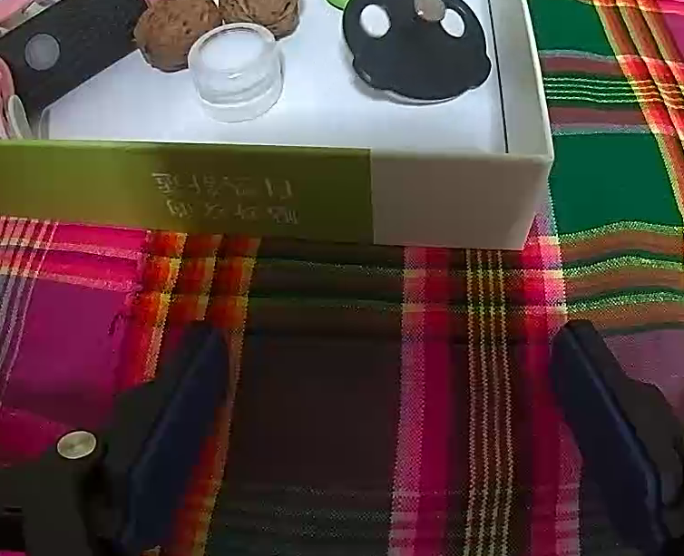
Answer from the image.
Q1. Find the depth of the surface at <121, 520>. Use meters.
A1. 0.069

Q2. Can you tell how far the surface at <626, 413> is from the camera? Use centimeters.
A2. 8.0

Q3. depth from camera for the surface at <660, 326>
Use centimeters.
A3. 12.0

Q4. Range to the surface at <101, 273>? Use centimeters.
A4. 14.0

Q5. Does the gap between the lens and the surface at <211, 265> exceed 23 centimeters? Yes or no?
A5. No

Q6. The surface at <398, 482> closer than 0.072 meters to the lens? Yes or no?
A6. No

